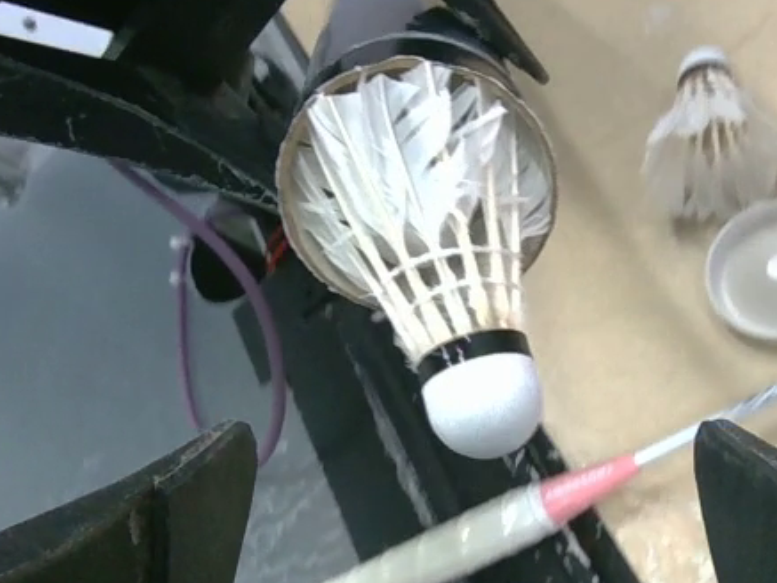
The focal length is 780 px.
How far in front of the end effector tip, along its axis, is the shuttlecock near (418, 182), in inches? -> Approximately 2.1 in.
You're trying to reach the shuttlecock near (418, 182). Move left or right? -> That's left.
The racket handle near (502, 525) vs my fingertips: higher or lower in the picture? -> In the picture, the racket handle near (502, 525) appears lower than the fingertips.
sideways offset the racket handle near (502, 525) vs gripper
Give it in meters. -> About 0.011 m right, I think.
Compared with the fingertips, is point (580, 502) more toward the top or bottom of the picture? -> Point (580, 502) is nearer the bottom of the picture than the fingertips.
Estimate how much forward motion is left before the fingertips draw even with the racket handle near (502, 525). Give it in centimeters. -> Estimated 7.7 cm.
